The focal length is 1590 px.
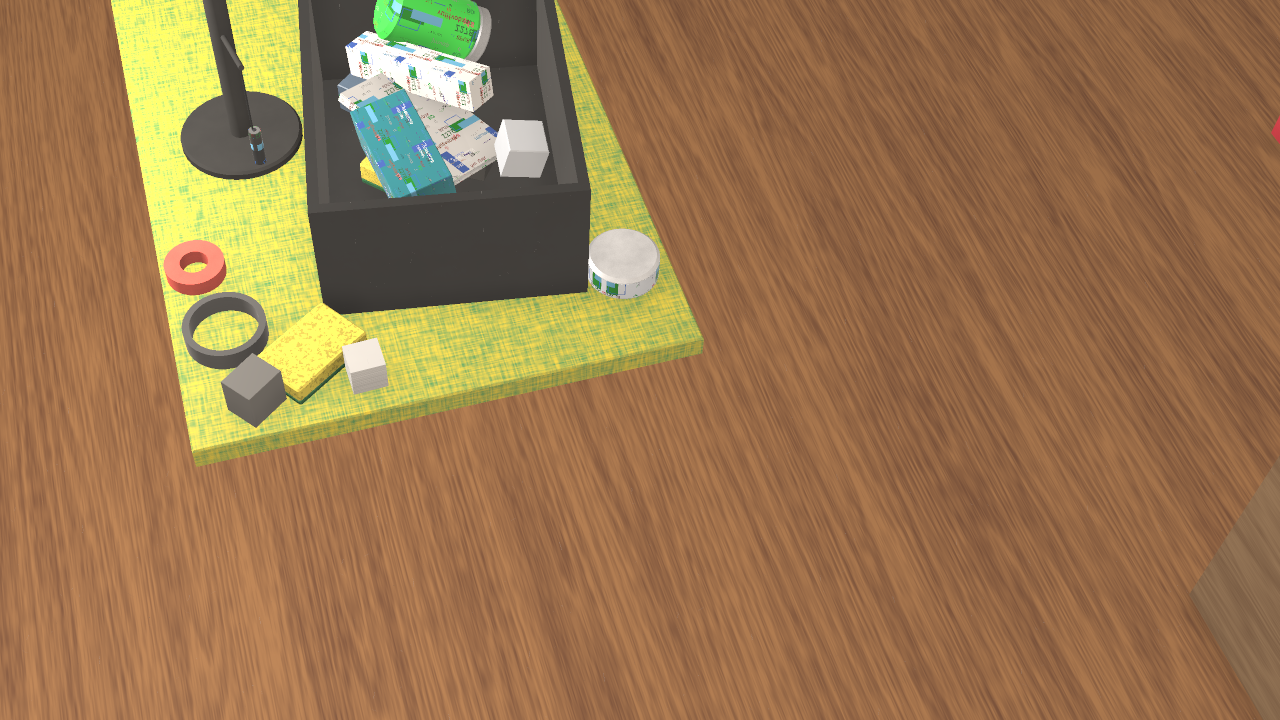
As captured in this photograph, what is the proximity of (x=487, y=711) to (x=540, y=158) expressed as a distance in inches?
42.09

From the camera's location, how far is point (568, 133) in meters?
1.760

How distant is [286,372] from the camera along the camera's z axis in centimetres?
171.6

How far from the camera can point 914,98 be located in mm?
3455

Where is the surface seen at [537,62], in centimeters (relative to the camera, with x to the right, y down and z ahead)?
(-13.3, -38.5, 205.6)

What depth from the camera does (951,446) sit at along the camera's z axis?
2891mm

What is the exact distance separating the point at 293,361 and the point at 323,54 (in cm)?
47.2

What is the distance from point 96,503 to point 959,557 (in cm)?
149.1

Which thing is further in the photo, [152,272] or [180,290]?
[152,272]

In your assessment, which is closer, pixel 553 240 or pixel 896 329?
pixel 553 240

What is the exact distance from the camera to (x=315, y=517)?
2735 mm

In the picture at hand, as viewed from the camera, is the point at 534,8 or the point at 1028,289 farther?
the point at 1028,289

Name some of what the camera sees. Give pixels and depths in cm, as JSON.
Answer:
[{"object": "jar", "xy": [436, 25], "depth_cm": 187.4}]

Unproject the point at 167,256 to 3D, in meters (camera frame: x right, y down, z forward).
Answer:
(-0.541, -0.118, 1.817)

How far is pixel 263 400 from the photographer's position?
1.685 m

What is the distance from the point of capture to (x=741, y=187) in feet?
10.713

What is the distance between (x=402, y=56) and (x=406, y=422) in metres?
1.122

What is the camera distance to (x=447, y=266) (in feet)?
5.792
